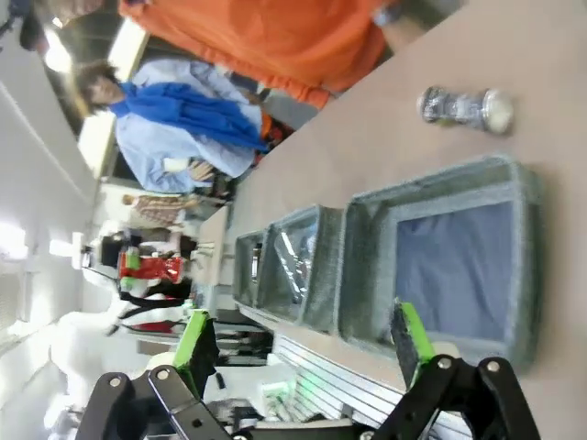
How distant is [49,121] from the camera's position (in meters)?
2.632

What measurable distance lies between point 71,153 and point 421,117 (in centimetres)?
435.9

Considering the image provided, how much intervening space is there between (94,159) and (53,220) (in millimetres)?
2067

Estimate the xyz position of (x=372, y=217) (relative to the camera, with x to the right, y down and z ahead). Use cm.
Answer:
(12.4, -1.3, 51.1)

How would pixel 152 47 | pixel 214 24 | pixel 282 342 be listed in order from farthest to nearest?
pixel 152 47
pixel 282 342
pixel 214 24

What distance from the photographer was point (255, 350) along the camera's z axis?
2.464m

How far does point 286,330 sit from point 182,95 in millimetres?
980

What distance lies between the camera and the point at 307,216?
0.664 m

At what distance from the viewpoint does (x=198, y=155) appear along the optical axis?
4.241 feet

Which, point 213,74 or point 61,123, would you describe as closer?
point 213,74

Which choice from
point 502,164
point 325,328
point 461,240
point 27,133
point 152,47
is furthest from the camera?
point 152,47

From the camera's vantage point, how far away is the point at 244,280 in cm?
107.1

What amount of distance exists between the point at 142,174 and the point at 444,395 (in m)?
1.501

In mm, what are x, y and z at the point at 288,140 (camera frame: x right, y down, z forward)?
(-16, -272, 1036)

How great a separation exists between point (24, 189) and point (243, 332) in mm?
2389

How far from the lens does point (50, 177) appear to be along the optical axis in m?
2.968

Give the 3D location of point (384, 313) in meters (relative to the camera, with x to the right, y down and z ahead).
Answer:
(0.140, 0.134, 0.486)

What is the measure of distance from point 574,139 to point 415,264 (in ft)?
0.903

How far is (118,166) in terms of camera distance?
5267 mm

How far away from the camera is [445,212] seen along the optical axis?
411 mm

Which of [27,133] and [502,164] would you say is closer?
[502,164]

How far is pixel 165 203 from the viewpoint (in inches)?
170.09

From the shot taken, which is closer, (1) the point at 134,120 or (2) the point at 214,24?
(2) the point at 214,24
